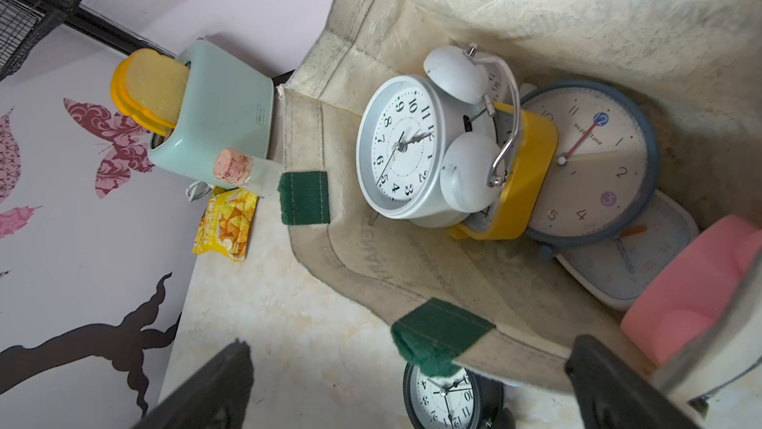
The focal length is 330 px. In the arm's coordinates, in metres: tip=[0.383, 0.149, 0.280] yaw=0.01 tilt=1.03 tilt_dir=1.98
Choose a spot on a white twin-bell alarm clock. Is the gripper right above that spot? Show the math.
White twin-bell alarm clock: pixel (431, 158)
Going straight down, the gripper lands at: (488, 354)
Offset right in the image ≈ -0.037 m
Offset up in the image ≈ 0.106 m
Image right, in the arm's axes = (cos(yaw), sin(yaw)) = (cos(0.01), sin(0.01)) = (1.000, 0.010)
Image up, in the arm's axes = (-sin(yaw), cos(yaw)) = (-0.010, 1.000)
Move = offset right × image right + offset up × image up = -0.037 × (1.000, 0.010) + 0.106 × (-0.010, 1.000) = (-0.038, 0.106) m
Target = tip + move = (0.383, 0.149) + (-0.038, 0.106) = (0.345, 0.255) m
Distance to move = √((-0.038)² + 0.106²) = 0.113 m
Lined up (within 0.02 m)? 0.113 ≥ 0.02, so no
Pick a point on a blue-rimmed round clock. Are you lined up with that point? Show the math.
Blue-rimmed round clock: pixel (598, 187)
Going straight down, the gripper lands at: (488, 354)
Offset right in the image ≈ 0.052 m
Offset up in the image ≈ 0.104 m
Image right, in the arm's axes = (cos(yaw), sin(yaw)) = (cos(0.01), sin(0.01)) = (1.000, 0.010)
Image up, in the arm's axes = (-sin(yaw), cos(yaw)) = (-0.010, 1.000)
Move = offset right × image right + offset up × image up = 0.052 × (1.000, 0.010) + 0.104 × (-0.010, 1.000) = (0.051, 0.105) m
Target = tip + move = (0.383, 0.149) + (0.051, 0.105) = (0.434, 0.254) m
Distance to move = √(0.051² + 0.105²) = 0.117 m
Lined up (within 0.02 m)? 0.117 ≥ 0.02, so no
